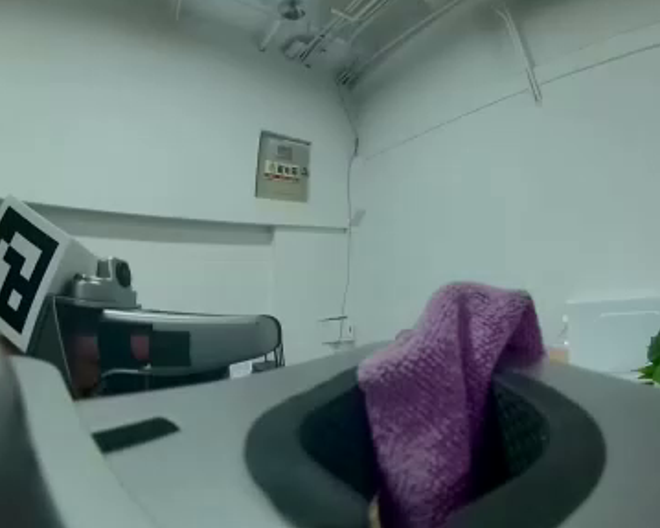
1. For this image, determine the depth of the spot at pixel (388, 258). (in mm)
2238
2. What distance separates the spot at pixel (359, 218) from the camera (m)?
2.553
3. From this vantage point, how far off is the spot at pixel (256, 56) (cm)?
207.1
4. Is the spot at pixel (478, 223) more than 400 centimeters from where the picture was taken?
Nope.
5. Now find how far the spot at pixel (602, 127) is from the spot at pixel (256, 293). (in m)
2.541
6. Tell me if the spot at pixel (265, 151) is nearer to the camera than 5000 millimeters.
Yep.
